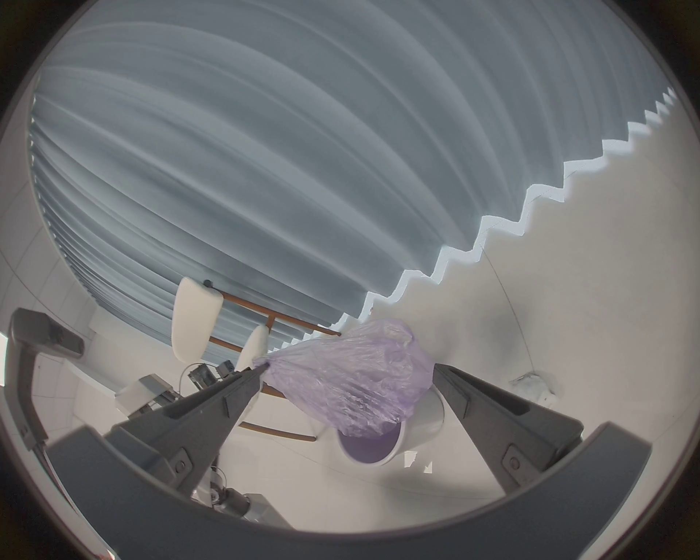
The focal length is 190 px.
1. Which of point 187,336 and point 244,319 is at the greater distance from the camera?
Point 244,319.
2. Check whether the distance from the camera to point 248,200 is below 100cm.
Yes.
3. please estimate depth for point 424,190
Approx. 41.4cm.
